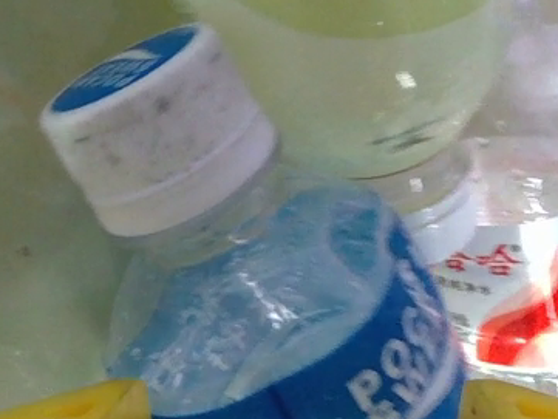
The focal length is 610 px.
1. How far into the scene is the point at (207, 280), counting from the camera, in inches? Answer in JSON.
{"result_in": 3.8}
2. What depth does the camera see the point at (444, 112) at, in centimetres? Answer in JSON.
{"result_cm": 10.3}
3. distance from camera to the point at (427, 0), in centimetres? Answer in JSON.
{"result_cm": 9.0}
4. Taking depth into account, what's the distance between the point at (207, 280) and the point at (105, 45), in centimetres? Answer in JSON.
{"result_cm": 5.5}
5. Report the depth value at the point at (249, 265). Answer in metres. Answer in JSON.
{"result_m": 0.095}
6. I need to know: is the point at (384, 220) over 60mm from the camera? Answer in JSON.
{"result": true}
